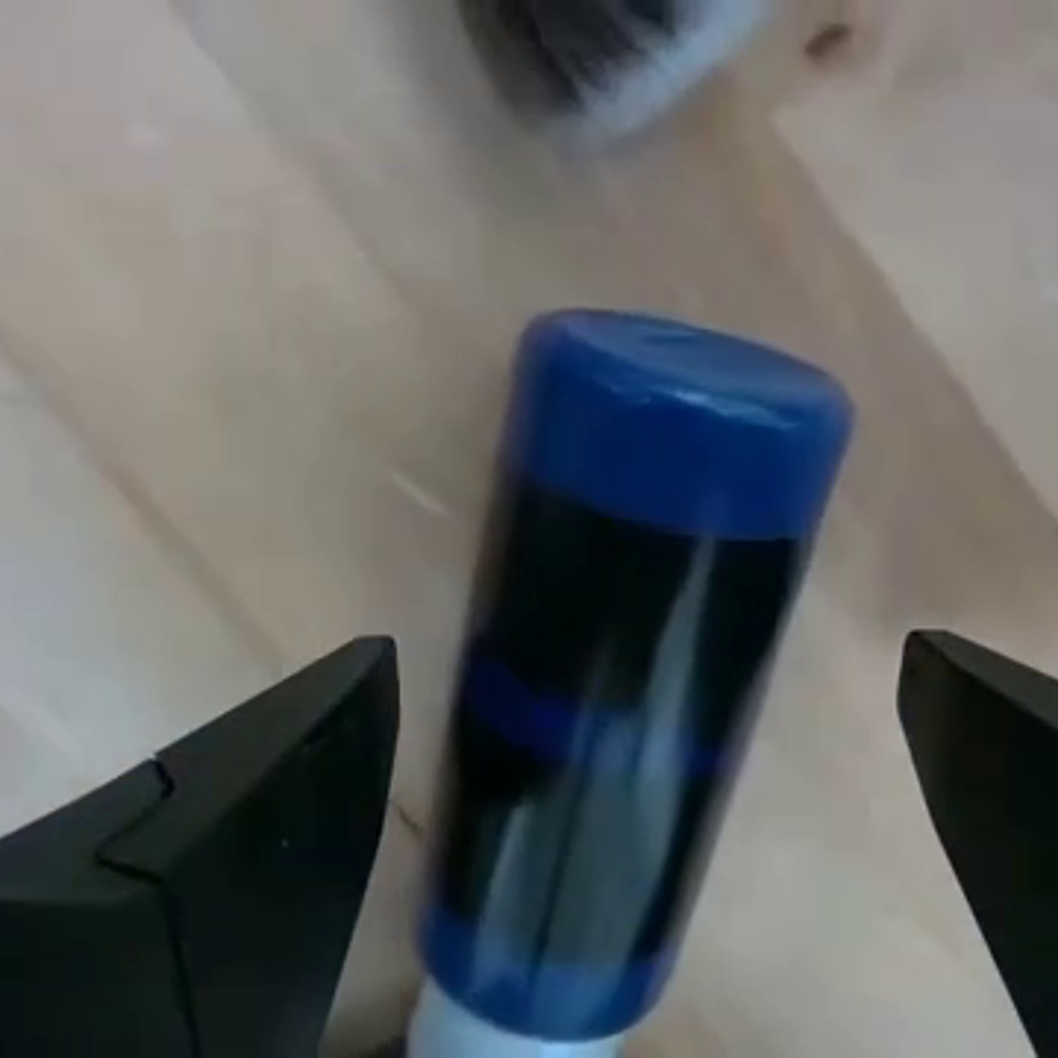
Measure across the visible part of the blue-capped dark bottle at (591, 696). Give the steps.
True size ≈ 3.0 cm
Edge pixels: (459, 672), (751, 727)
Size in pixels = sqrt((751 - 459)^2 + (727 - 672)^2) = 297 px
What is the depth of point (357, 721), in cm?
9.1
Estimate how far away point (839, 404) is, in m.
0.089
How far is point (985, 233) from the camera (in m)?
0.103
